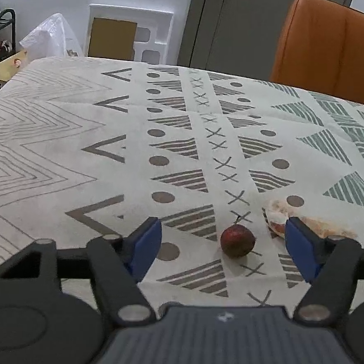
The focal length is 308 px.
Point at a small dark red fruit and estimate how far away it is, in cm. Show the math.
Position in the image: (236, 241)
Endpoints: (222, 251), (251, 231)
Apparent size = sqrt((251 - 222)**2 + (251 - 231)**2) = 35 px
True size ~ 2.4 cm
Depth = focal length * true size / apparent size = 308 * 2.4 / 35 = 21.1 cm
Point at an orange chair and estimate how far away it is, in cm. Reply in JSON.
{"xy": [341, 56], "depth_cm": 74.0}
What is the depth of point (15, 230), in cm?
16.9
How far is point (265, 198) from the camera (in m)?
0.261
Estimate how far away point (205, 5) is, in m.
1.430
